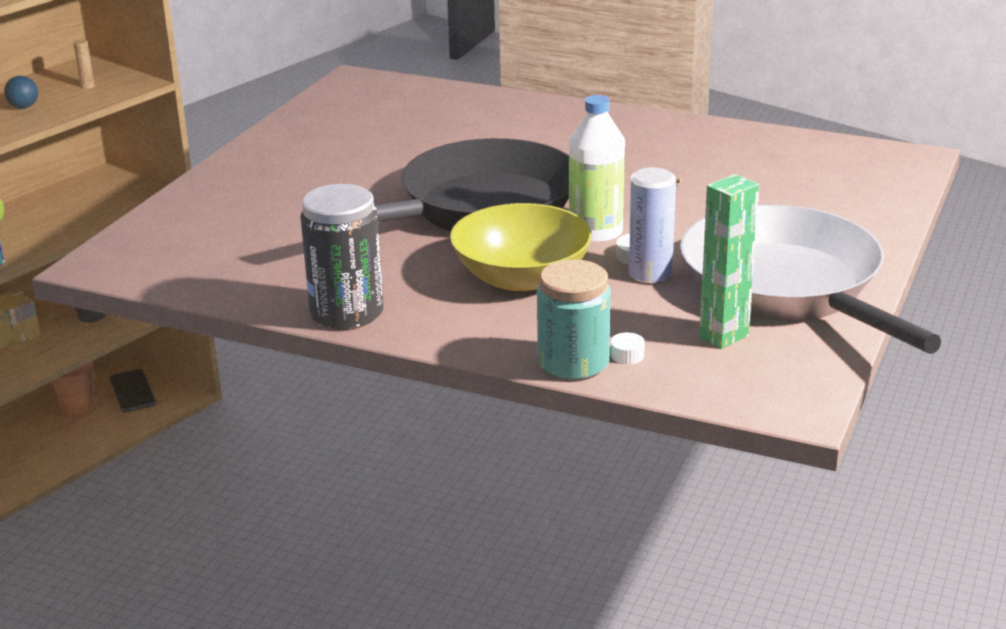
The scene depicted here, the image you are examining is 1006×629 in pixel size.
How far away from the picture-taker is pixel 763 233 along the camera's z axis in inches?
75.22

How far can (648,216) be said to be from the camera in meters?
1.783

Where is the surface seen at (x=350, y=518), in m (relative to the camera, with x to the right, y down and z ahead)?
(-0.273, 0.364, 2.700)

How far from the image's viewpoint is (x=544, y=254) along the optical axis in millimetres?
1887

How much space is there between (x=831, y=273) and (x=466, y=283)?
44.5 cm

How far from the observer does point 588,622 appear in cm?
244.8

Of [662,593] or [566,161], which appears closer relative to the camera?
[566,161]

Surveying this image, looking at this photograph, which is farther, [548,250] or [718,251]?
[548,250]

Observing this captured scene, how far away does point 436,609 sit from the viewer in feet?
8.144

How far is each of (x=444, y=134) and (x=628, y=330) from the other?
2.059 ft

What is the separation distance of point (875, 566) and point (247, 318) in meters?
1.282

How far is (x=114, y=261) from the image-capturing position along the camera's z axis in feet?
6.276

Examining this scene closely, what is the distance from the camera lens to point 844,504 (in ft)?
8.879

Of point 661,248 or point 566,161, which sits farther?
point 566,161

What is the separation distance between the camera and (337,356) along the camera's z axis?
1.736 meters

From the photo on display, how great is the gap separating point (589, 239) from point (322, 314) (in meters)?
0.331

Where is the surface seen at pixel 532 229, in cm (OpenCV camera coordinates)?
(3.7, -10.6, 190.1)
